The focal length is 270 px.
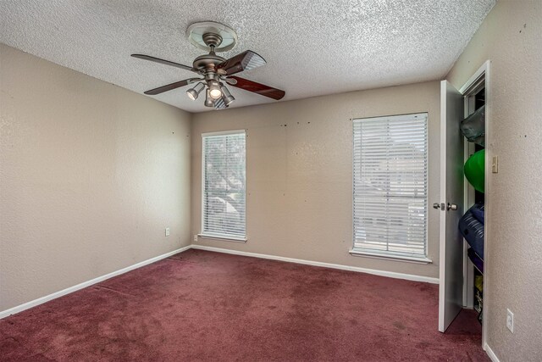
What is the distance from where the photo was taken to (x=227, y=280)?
322 centimetres

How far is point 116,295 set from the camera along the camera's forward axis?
9.21ft

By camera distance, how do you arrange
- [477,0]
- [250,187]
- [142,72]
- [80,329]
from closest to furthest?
[477,0], [80,329], [142,72], [250,187]

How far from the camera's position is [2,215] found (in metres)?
2.36

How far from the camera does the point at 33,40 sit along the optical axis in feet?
7.44

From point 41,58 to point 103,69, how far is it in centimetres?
51

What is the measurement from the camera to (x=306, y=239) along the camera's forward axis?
3.79 meters

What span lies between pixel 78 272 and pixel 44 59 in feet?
7.33

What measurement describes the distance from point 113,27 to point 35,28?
604 mm

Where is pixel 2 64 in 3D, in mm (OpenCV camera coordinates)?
(-2353, -1019, 2334)

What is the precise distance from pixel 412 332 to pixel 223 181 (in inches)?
129

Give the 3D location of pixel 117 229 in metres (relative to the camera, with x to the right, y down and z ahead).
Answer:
(-1.96, 0.62, 3.39)

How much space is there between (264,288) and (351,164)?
1.90m

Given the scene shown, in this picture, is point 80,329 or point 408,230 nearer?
point 80,329

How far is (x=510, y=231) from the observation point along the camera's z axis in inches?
63.5

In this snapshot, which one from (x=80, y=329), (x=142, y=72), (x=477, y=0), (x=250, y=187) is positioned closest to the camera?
(x=477, y=0)

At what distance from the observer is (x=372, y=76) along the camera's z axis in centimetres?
303

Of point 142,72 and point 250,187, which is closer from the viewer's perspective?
point 142,72

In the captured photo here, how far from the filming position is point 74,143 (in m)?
2.92

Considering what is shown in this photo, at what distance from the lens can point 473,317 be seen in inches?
91.6

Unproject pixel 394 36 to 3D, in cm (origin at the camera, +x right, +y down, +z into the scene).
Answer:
(102, -120, 221)

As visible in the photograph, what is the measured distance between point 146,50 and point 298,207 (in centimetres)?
262

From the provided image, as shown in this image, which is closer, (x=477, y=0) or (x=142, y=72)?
(x=477, y=0)
